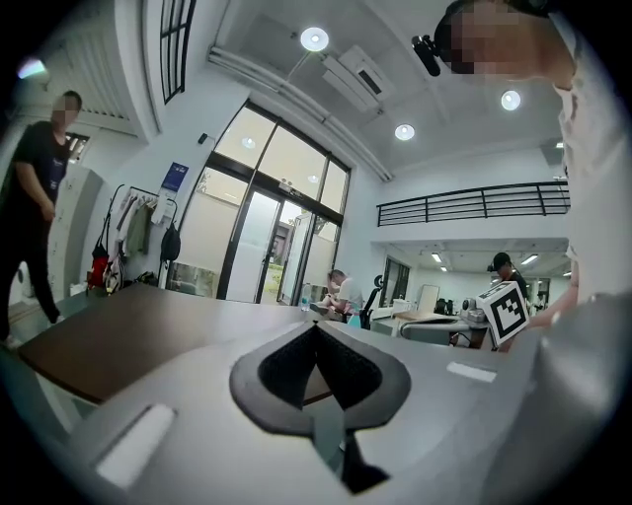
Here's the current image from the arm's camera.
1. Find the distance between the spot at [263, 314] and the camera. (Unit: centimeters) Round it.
Maybe 78cm.
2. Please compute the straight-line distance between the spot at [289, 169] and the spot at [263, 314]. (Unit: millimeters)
Looks like 3224mm.
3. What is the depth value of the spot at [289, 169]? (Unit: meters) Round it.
The depth is 3.11m.
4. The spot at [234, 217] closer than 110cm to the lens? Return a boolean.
False
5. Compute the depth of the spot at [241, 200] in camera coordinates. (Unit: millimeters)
I'd estimate 2538mm.
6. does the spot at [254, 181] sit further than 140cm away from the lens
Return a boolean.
True
